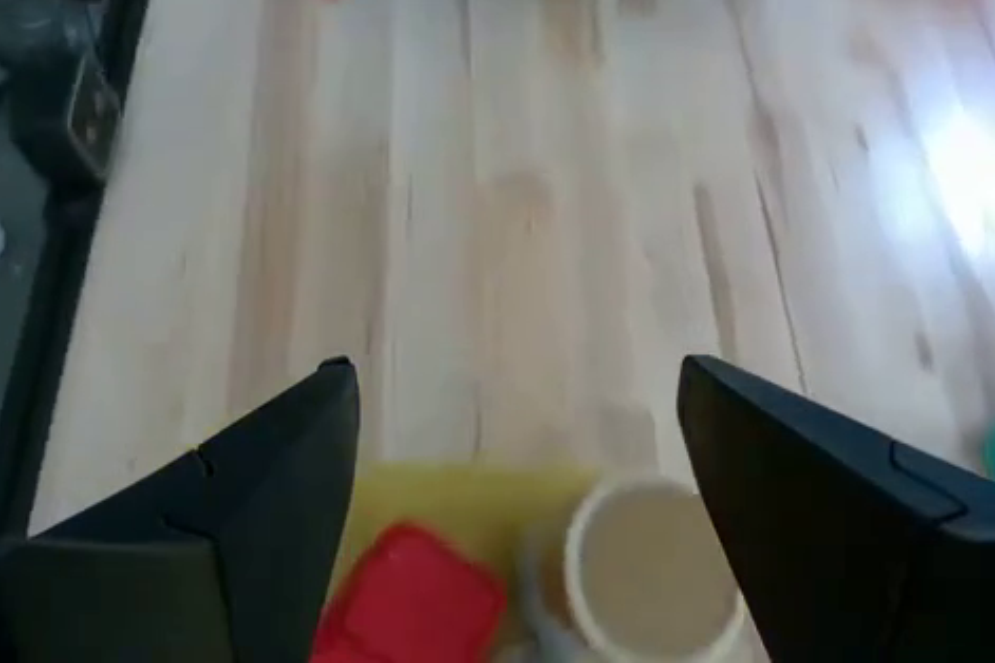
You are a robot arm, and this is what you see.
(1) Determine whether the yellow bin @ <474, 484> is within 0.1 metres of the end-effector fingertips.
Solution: no
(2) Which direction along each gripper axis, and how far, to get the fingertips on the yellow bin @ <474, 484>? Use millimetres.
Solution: 9 millimetres left; 127 millimetres down; 146 millimetres forward
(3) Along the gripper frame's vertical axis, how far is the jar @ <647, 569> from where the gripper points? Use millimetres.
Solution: 96 millimetres down
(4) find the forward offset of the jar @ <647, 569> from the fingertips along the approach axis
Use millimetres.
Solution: 65 millimetres
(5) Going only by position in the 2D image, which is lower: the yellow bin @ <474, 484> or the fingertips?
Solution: the yellow bin @ <474, 484>
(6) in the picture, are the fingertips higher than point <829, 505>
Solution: yes
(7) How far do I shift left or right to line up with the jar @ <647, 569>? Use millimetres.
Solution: 42 millimetres right
